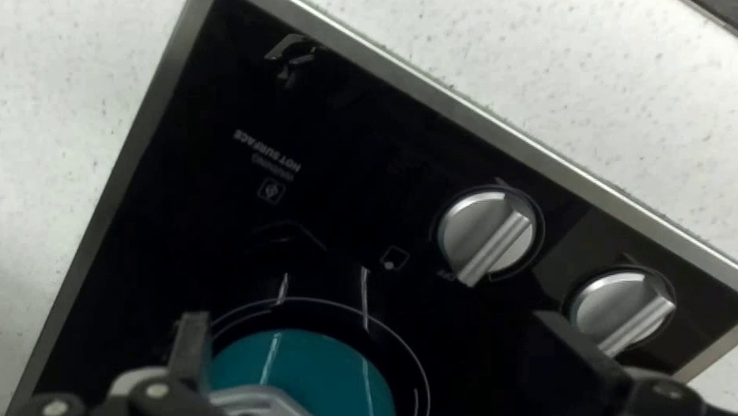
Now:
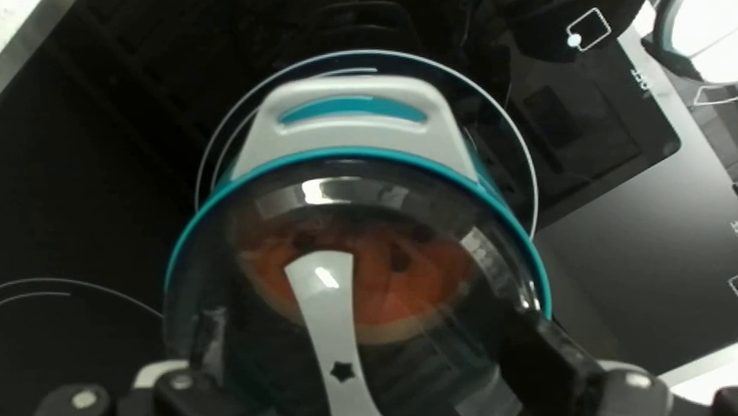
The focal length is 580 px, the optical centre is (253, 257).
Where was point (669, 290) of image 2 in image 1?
hidden
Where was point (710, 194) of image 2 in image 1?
hidden
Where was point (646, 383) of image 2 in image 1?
on the gripper
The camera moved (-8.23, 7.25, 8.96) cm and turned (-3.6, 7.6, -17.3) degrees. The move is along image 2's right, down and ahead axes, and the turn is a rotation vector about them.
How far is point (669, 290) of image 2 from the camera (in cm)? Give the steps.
In image 1: hidden, so can't triangulate
Depth by eye ≈ 23.6 cm
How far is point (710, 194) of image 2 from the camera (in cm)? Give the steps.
In image 1: hidden, so can't triangulate
Depth by eye ≈ 21.5 cm
